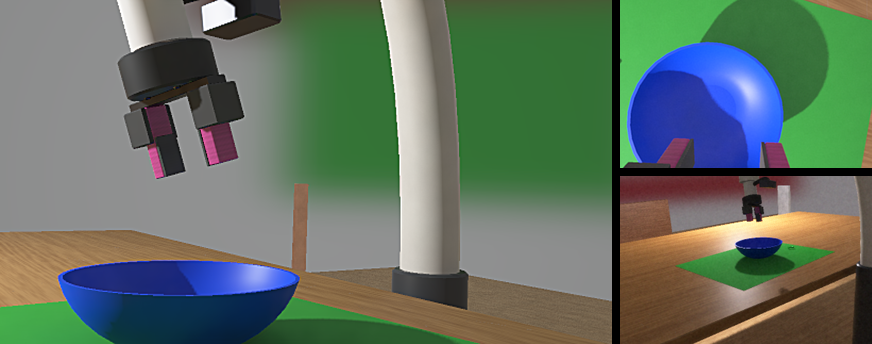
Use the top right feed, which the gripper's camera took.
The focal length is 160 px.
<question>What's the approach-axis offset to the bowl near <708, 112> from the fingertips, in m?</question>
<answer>Estimated 0.116 m.</answer>
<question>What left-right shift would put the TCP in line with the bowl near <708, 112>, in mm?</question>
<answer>Best guess: 40 mm to the left.</answer>
